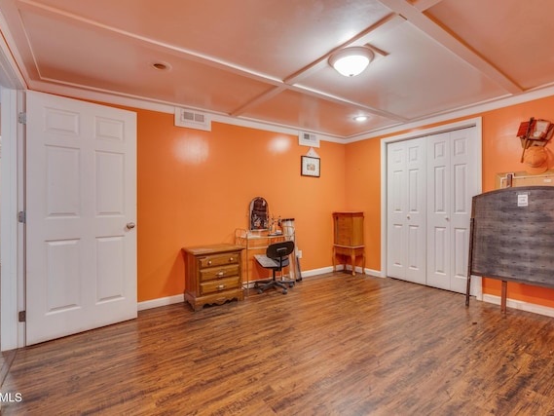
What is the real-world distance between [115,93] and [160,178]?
103cm

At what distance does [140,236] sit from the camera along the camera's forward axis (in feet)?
10.9

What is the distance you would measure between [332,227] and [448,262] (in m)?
1.93

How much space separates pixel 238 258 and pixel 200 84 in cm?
206

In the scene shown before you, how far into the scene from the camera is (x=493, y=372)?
2020 millimetres

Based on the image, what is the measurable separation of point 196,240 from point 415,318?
2789mm

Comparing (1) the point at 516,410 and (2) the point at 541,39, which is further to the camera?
(2) the point at 541,39

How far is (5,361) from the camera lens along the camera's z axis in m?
2.22

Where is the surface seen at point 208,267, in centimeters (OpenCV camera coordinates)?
(-81, 71, 335)

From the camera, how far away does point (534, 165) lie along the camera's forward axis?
119 inches

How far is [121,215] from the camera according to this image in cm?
296

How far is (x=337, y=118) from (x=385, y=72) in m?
1.49

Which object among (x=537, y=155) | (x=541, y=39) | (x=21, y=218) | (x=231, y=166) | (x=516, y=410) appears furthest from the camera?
(x=231, y=166)

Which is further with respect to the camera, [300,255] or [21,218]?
[300,255]

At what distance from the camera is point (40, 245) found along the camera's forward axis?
2.53 m

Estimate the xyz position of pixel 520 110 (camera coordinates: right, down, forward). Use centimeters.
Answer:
(282, -113, 318)

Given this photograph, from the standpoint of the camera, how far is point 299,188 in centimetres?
476

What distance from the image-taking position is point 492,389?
6.05 feet

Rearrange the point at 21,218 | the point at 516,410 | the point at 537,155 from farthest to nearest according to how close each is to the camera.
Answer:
the point at 537,155 > the point at 21,218 > the point at 516,410

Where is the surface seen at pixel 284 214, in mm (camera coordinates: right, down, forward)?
(130, 111, 4573)

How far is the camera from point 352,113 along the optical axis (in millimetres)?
3876

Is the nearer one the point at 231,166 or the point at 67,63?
the point at 67,63

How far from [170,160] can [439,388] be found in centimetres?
344
